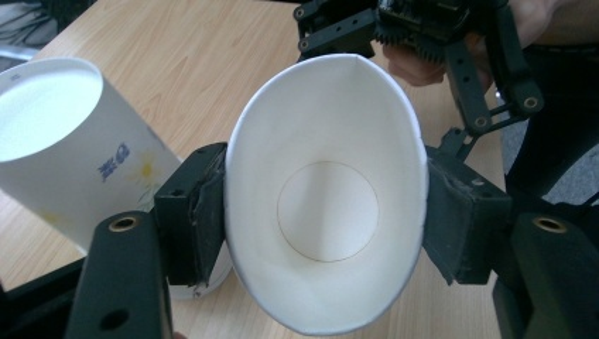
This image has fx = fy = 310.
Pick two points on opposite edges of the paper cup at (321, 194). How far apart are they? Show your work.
True size ≈ 6.2 cm
Edges: (226, 194), (425, 194)
Size in pixels = 425 - 226 = 199 px
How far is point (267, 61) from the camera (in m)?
0.39
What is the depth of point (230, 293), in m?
0.24
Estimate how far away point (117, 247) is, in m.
0.07
